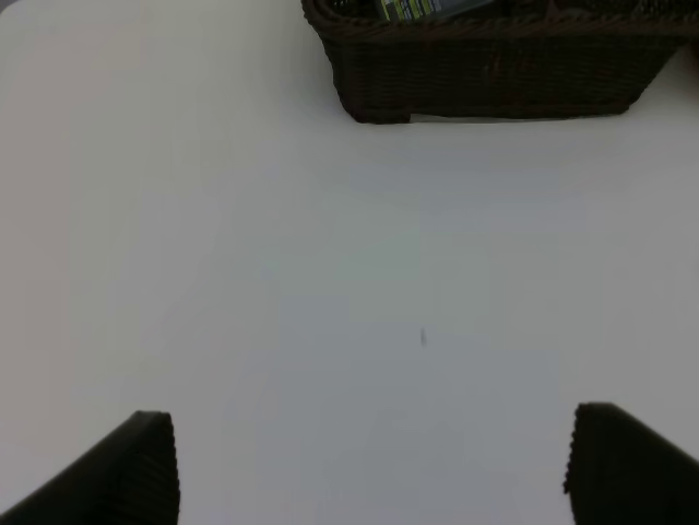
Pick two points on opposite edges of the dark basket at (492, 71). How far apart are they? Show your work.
Real size ≈ 24.8 cm
Opposite edges: (330, 62), (666, 62)
Size in the image = 666 − 330 = 336 px
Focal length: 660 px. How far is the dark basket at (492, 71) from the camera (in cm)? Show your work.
Depth = focal length × real size ÷ size in the image = 660 × 24.8 ÷ 336 = 48.7 cm
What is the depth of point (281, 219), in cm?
47.4
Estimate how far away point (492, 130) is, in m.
0.534
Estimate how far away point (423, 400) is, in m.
0.395
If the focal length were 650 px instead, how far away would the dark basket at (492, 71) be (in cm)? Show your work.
Depth = focal length × real size ÷ size in the image = 650 × 24.8 ÷ 336 = 48.0 cm
